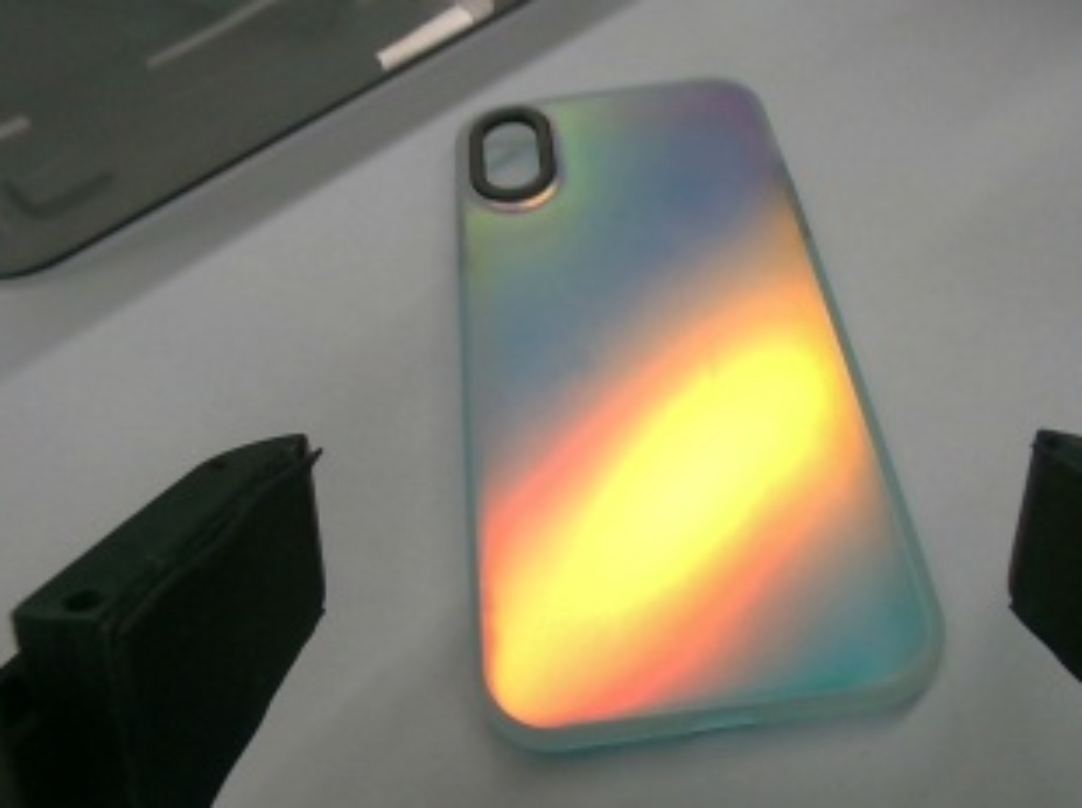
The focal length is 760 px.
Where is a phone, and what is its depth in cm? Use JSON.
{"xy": [709, 599], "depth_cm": 13.2}
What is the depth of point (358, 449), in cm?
15.0
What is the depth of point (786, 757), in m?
0.120
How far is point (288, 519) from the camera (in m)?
0.085
